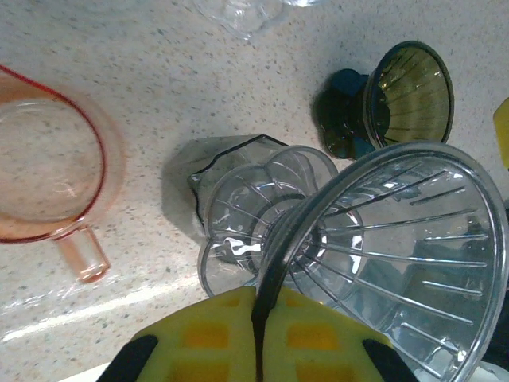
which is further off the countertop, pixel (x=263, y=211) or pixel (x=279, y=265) Pixel (x=279, y=265).
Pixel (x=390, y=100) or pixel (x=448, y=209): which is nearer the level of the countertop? Pixel (x=390, y=100).
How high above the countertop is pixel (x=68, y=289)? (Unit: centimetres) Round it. Approximately 0 centimeters.
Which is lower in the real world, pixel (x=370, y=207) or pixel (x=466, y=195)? Pixel (x=370, y=207).
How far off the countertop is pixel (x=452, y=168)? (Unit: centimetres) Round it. Approximately 19 centimeters.
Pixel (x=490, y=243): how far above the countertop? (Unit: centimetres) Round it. Approximately 19 centimeters.
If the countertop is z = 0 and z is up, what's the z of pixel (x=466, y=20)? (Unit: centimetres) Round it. Approximately 0 centimeters.
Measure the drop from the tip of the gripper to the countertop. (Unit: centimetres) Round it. Approximately 18 centimeters.
